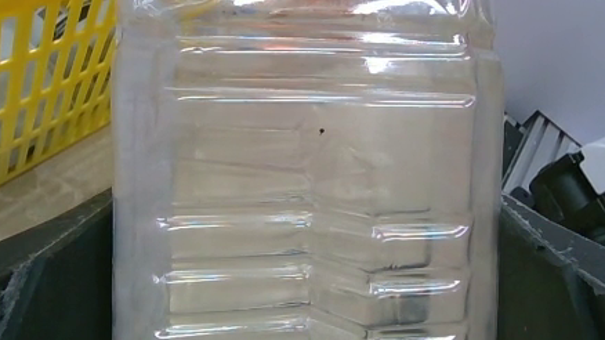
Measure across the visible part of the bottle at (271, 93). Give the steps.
Actual span: about 7.2 cm
Opposite edges: (113, 93), (502, 95)
Apparent span = sqrt((502 - 113)^2 + (95 - 93)^2) = 389 px
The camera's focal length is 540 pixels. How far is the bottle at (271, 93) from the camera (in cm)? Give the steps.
Distance = focal length * actual span / apparent span = 540 * 7.2 / 389 = 10.0 cm
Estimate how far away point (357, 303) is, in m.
0.10
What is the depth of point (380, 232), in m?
0.10
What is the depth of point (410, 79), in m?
0.10
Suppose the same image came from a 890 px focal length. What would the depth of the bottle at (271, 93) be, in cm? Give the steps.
Distance = focal length * actual span / apparent span = 890 * 7.2 / 389 = 16.5 cm
